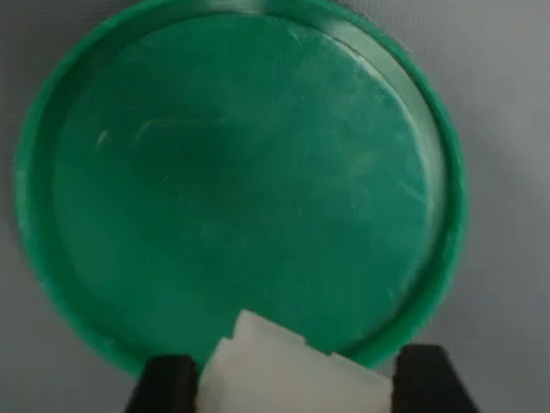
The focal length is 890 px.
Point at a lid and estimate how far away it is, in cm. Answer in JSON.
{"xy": [237, 149], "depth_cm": 16.5}
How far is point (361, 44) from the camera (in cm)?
15.5
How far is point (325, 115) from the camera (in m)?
0.162
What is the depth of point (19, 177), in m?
0.168
